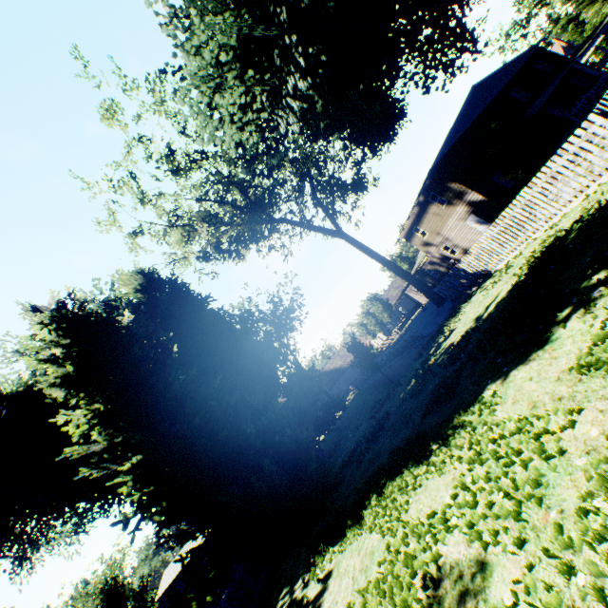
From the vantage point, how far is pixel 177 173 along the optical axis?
2052 cm

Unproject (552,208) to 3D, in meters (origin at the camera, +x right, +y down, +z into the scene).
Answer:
(7.35, -2.82, 8.99)

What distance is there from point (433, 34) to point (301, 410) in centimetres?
2498

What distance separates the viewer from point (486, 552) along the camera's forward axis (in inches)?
114

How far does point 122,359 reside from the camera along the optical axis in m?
12.1

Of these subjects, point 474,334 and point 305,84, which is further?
point 305,84

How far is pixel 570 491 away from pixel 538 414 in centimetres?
117

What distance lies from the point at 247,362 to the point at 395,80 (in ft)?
77.7

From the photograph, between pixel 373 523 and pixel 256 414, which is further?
pixel 256 414

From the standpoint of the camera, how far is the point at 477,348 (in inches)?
285

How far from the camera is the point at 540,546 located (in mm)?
2463

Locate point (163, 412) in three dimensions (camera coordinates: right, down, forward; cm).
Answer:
(-525, 408, 1140)

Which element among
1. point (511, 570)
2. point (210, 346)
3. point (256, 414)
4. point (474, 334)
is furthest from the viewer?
point (210, 346)

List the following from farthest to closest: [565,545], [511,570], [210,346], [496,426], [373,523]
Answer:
1. [210,346]
2. [373,523]
3. [496,426]
4. [511,570]
5. [565,545]

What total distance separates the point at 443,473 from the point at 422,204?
2868cm

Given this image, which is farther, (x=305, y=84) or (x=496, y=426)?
(x=305, y=84)

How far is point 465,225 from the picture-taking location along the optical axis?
90.1ft

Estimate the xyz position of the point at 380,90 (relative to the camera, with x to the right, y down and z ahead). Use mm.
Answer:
(5204, -14514, 20688)

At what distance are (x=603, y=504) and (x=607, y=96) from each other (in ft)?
30.6

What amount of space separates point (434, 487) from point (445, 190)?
2689cm

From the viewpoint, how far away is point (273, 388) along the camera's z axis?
87.8 ft

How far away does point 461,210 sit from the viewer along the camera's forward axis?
26578 millimetres

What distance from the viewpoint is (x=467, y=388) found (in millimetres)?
6230
